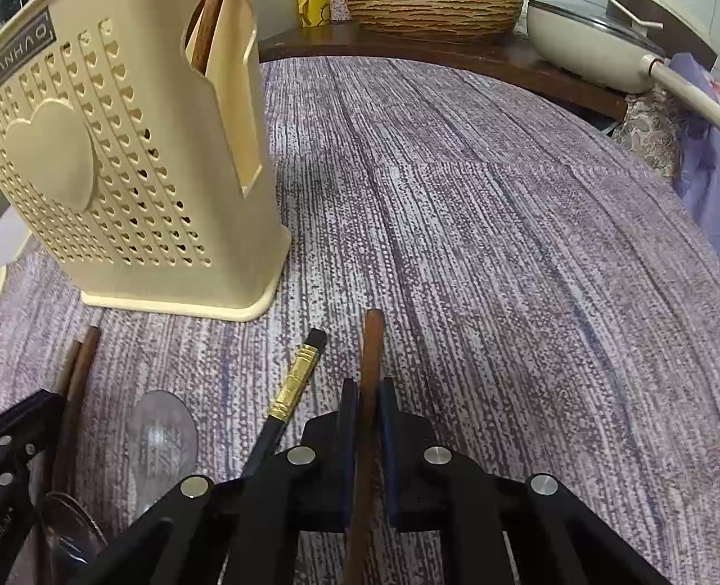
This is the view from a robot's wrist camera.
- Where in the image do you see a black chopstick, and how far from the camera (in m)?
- (287, 394), 0.124 meters
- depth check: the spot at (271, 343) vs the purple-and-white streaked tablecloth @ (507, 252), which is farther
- The purple-and-white streaked tablecloth @ (507, 252)
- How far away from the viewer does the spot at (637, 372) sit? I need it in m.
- 0.123 meters
